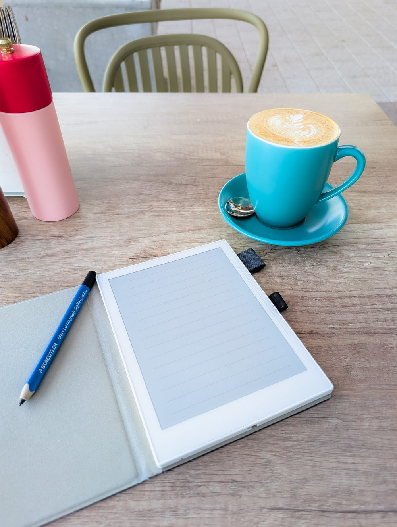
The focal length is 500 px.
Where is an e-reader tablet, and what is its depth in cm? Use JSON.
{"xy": [205, 350], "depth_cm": 43.2}
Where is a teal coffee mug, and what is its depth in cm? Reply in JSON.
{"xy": [292, 164], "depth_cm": 48.7}
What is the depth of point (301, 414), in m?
0.41
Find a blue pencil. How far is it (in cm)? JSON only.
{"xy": [57, 338], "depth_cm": 44.1}
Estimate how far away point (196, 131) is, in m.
0.74
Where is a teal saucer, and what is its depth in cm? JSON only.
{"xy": [293, 235], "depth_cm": 55.3}
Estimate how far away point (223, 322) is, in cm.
45.4
